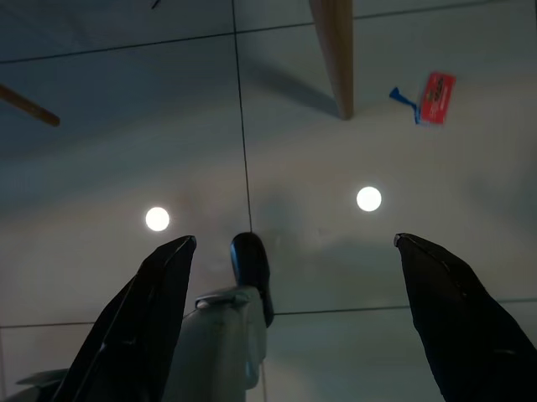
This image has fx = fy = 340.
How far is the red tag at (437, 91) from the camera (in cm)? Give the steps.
Actual span ≈ 9.9 cm
Endpoints: (429, 123), (443, 73)
Apparent span = √((443 - 429)² + (123 - 73)²) = 52 px
Distance = focal length × actual span / apparent span = 340 × 9.9 / 52 = 64.7 cm
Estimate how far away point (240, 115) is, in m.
0.694
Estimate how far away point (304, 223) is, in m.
0.674
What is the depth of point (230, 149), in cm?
69.6
